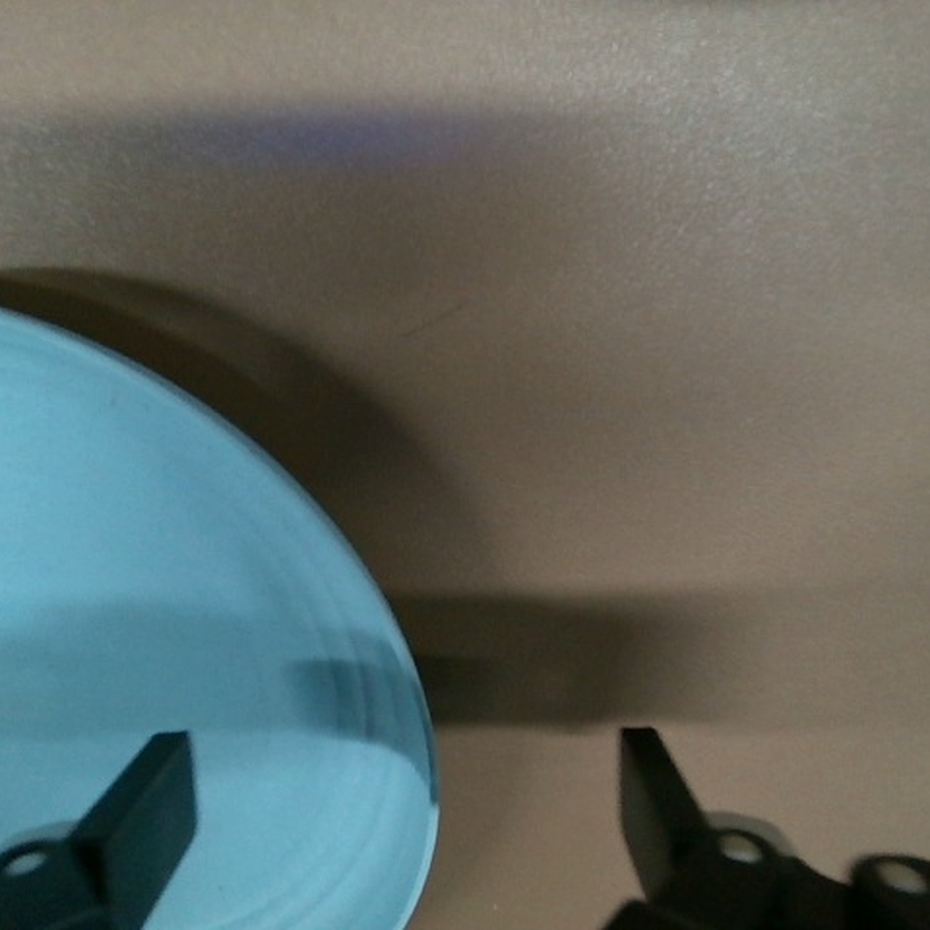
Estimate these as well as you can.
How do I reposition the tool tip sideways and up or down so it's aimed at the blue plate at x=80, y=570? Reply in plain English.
In the plane normal to the approach direction, the tool must move to align with the blue plate by 0.069 m left and 0.039 m up.
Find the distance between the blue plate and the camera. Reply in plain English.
In this image, the depth of the blue plate is roughly 0.157 m.
